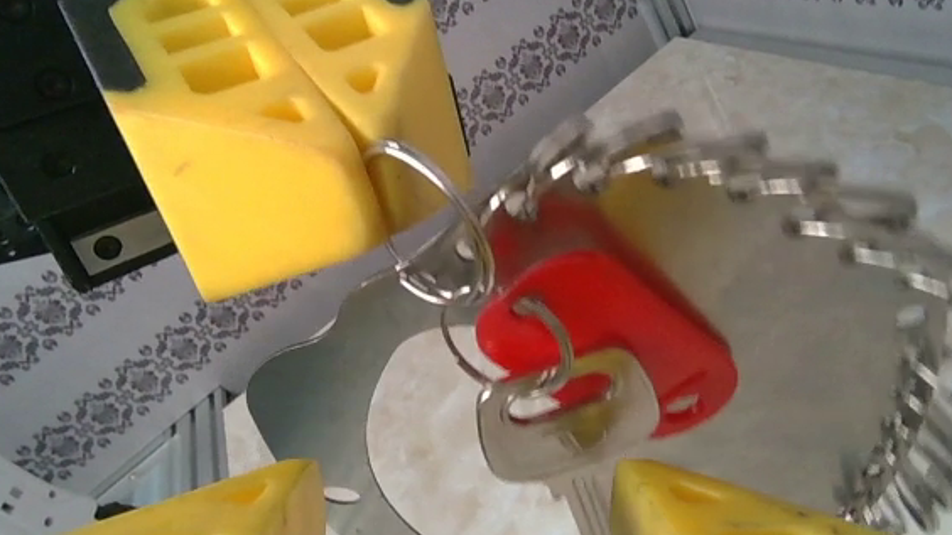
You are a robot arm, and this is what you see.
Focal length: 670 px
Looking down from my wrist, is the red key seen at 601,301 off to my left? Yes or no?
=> No.
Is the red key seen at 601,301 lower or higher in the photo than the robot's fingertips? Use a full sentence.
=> In the photo, the red key seen at 601,301 appears higher than the robot's fingertips.
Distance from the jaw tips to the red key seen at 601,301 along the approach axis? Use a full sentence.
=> Looking down the gripper's axis, the fingertips are behind the red key seen at 601,301 by 12 millimeters.
